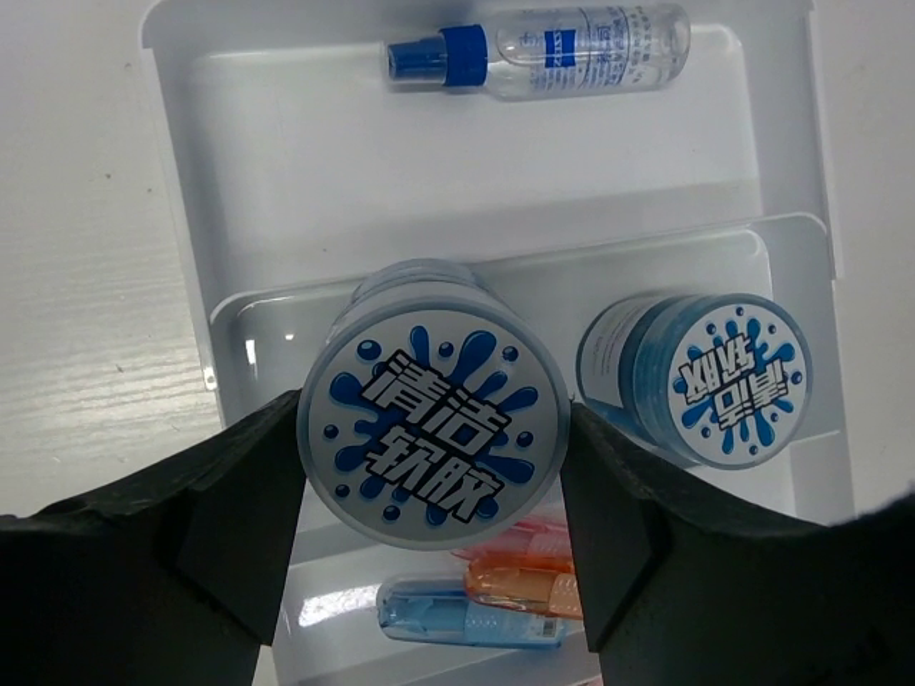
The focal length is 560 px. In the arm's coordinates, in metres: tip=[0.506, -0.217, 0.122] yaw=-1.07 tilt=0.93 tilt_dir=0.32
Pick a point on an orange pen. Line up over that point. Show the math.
Orange pen: pixel (516, 582)
Where the gripper would land: (434, 410)
Gap right in the image ≈ 0.052 m
Gap up in the image ≈ -0.080 m
Image right, in the arm's axes = (cos(yaw), sin(yaw)) = (cos(-1.07), sin(-1.07)) = (0.480, -0.877)
Image up, in the arm's axes = (-sin(yaw), cos(yaw)) = (0.877, 0.480)
Move = gap right × image right + gap up × image up = 0.052 × (0.480, -0.877) + (-0.080) × (0.877, 0.480) = (-0.045, -0.084) m
Goal = tip + move = (0.506, -0.217) + (-0.045, -0.084) = (0.461, -0.301) m
Distance to move = √((-0.045)² + (-0.084)²) = 0.095 m
Lined up before the move (within 0.02 m)? 0.095 ≥ 0.02, so no
